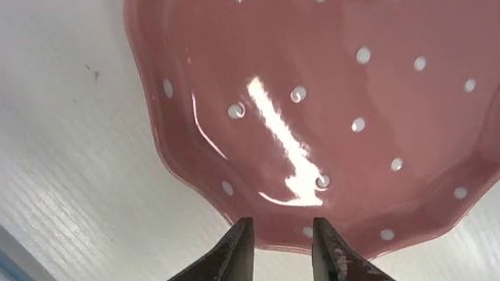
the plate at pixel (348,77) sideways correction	right 0.030 m
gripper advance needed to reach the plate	0.069 m
